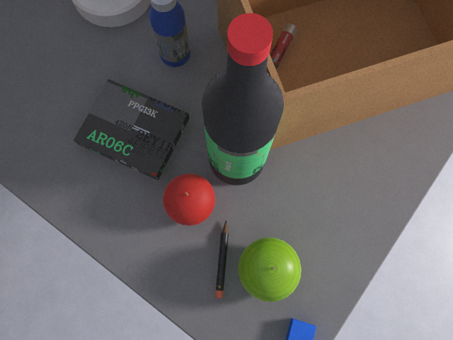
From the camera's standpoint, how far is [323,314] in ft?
1.706

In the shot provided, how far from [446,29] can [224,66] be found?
0.312 metres

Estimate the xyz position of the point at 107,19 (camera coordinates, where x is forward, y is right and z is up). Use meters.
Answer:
(0.594, -0.168, 0.213)

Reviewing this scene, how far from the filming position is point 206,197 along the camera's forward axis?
50.2cm

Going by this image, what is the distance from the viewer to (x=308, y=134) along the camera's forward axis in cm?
56.4

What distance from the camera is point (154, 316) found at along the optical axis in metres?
1.090

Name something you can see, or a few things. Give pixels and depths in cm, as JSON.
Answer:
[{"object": "pen", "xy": [221, 262], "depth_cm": 52.5}, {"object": "battery", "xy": [282, 44], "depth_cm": 58.8}]

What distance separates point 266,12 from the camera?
60.7 centimetres

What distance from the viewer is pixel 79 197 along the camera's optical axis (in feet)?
1.819

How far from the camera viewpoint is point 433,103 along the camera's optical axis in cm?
59.0

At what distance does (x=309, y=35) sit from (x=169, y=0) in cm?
23.0

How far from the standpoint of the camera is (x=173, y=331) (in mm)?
1081

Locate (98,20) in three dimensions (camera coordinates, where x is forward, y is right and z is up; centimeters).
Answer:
(60.1, -18.4, 21.3)

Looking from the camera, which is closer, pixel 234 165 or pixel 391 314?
pixel 234 165

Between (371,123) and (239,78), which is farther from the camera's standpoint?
(371,123)

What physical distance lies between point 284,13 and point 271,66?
24.7 centimetres

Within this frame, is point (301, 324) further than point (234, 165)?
Yes

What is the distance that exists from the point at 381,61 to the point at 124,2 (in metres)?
0.373
